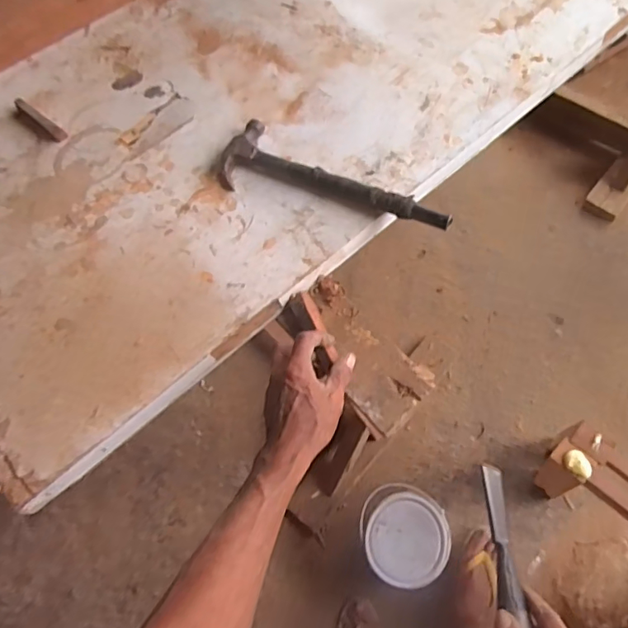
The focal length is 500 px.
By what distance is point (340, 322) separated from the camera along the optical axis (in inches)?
25.48

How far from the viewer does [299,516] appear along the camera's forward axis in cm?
134.6

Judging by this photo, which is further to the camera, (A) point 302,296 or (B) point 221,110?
(B) point 221,110

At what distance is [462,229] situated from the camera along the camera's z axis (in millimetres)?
1581

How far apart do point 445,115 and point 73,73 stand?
61.1 centimetres

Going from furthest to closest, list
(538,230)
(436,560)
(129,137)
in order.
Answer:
(538,230) → (436,560) → (129,137)

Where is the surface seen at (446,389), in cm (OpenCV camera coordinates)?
(37.7, 21.0, 140.3)

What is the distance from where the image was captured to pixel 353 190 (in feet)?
2.135

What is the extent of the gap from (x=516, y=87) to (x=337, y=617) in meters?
1.242

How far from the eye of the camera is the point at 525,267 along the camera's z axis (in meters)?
1.505

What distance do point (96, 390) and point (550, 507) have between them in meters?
1.098

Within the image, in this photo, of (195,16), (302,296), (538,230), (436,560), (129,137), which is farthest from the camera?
(538,230)

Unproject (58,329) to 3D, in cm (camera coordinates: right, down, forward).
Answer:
(-30.6, 1.5, 67.7)

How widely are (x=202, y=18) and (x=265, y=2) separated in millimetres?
113

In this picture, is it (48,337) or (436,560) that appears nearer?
(48,337)

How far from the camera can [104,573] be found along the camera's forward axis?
1.443 meters

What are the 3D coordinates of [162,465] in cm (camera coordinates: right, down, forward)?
(-39.7, 40.5, 150.1)

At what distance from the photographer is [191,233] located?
69.5 centimetres

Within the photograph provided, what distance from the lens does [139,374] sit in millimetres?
632

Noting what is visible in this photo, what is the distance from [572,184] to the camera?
1.542 m

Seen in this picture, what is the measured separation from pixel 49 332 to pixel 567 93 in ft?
5.716

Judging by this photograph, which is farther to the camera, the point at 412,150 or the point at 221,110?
the point at 221,110

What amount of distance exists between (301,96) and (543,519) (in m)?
1.130
